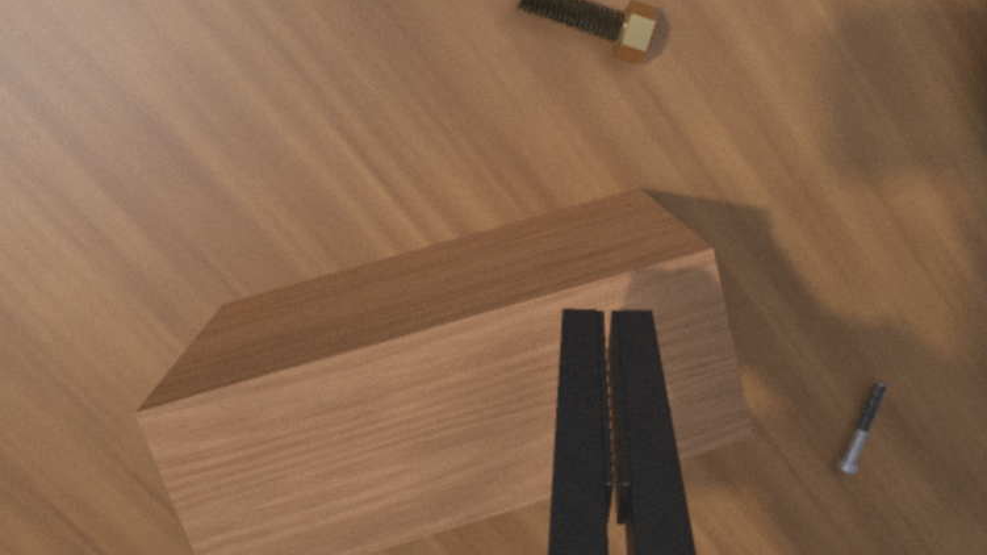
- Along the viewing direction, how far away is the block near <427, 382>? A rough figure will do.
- Roughly 16 centimeters.
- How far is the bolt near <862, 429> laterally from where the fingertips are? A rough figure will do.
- Right 8 centimeters.
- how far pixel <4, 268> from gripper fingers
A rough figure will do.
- Roughly 16 centimeters.
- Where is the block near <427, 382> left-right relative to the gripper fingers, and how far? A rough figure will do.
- Left 3 centimeters.
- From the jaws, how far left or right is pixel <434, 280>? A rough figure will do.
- Left 3 centimeters.
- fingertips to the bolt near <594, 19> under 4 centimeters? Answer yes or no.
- No.
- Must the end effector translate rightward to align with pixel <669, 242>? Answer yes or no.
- Yes.
